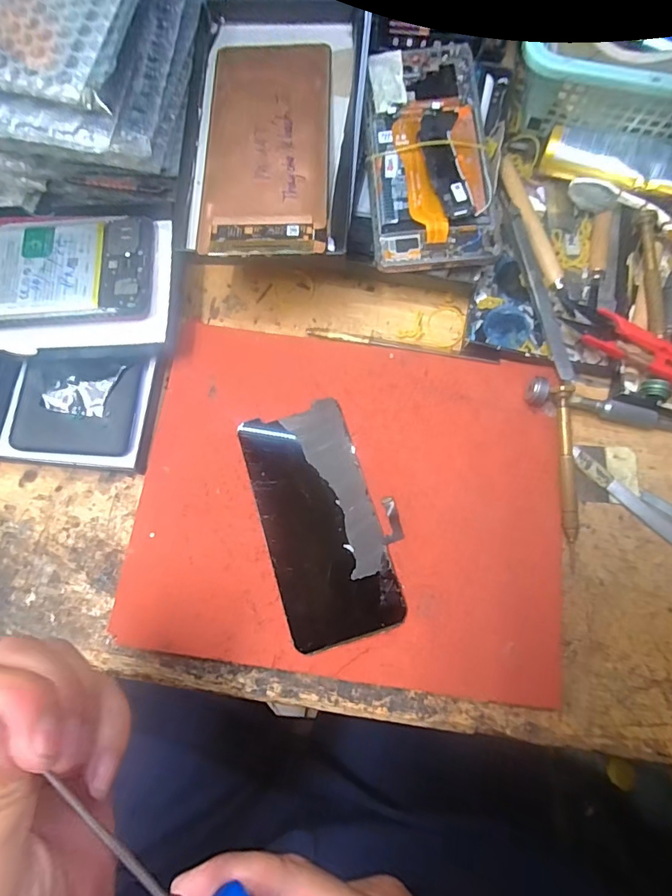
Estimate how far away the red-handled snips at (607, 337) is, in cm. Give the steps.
Edge pixels: (560, 312), (671, 363)
Physical span ≈ 7.7 cm
Span in the image = √((671 − 560)² + (363 − 312)²) = 122 px
Focal length ≈ 460 px
Depth = focal length × physical span / span in the image = 460 × 7.7 / 122 = 29.0 cm
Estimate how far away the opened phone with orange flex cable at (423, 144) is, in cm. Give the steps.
Edge pixels: (417, 48), (438, 268)
Physical span ≈ 14.0 cm
Span in the image = √((438 − 417)² + (268 − 48)²) = 221 px
Depth = focal length × physical span / span in the image = 460 × 14.0 / 221 = 29.1 cm
